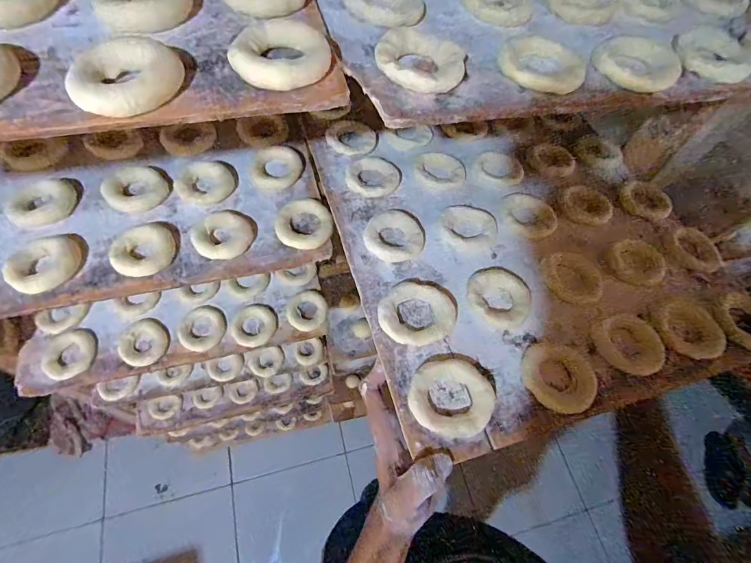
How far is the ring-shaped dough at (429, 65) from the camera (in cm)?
27.7
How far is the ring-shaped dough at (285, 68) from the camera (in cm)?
25.4
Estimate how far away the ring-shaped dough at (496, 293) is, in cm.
38.0
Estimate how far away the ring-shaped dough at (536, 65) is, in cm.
30.1
